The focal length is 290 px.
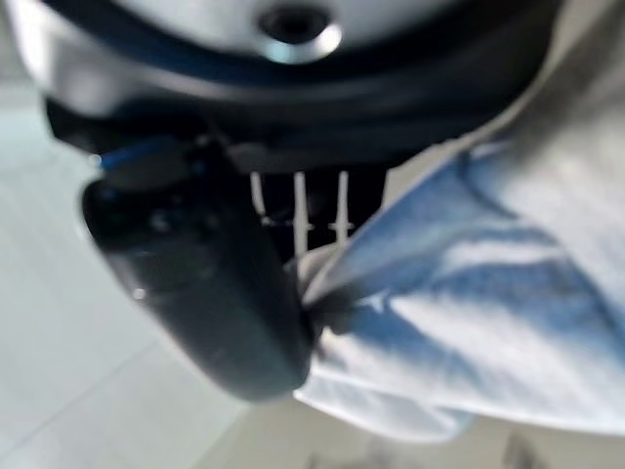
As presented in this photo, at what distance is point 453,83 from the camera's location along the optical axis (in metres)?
0.05

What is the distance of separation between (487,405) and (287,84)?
0.303ft

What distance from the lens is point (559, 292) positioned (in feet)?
0.24

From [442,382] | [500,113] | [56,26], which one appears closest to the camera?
[56,26]

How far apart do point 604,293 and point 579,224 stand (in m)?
0.02

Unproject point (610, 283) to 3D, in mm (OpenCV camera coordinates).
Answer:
(68, 9, 67)

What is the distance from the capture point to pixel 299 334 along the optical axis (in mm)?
82

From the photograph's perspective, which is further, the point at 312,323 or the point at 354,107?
the point at 312,323

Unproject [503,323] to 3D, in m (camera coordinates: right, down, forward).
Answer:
(0.051, 0.021, 0.078)

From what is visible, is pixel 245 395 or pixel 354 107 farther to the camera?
pixel 245 395

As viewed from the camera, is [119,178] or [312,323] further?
[312,323]

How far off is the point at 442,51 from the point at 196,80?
3.8 centimetres

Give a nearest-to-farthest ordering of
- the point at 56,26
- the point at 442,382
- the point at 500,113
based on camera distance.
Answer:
the point at 56,26 < the point at 500,113 < the point at 442,382

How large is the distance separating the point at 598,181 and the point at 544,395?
5.3 centimetres

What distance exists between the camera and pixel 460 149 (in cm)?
8.7

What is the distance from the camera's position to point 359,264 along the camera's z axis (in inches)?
3.55

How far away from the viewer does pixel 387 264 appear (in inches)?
3.48

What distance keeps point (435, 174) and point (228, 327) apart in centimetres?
7.1

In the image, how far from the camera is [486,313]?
0.261 ft

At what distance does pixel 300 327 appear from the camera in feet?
0.27

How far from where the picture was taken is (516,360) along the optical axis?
0.08m

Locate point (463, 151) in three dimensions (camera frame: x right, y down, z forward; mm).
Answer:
(44, -27, 85)

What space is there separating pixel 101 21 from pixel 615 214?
3.87 inches
